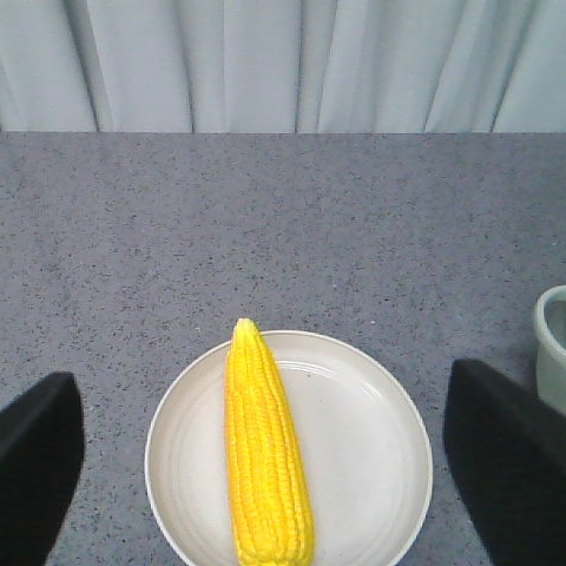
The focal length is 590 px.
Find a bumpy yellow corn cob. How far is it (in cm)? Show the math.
Position in the image: (271, 515)
Endpoints: (227, 448), (296, 439)
Span in the image = √((296 − 227)² + (448 − 439)²) = 70 px
Actual span ≈ 4.6 cm
Distance = focal length × actual span ÷ span in the image = 590 × 4.6 ÷ 70 = 38.8 cm
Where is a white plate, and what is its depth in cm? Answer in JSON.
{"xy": [361, 429], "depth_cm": 43.2}
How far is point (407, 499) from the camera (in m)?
0.389
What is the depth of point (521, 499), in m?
0.090
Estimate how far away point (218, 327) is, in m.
0.510
